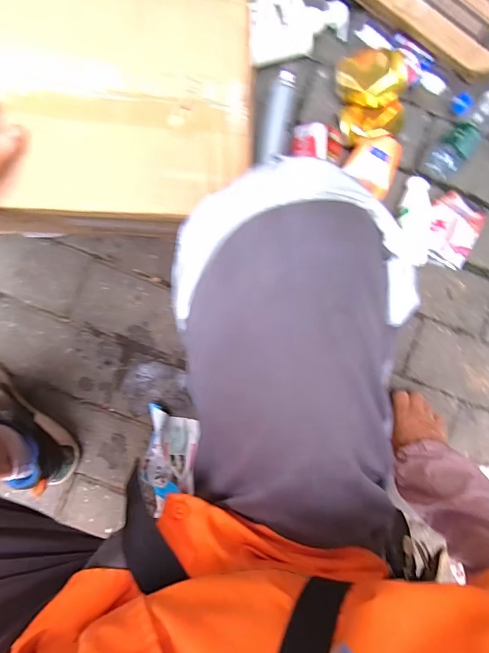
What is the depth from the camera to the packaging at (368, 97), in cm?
69.1
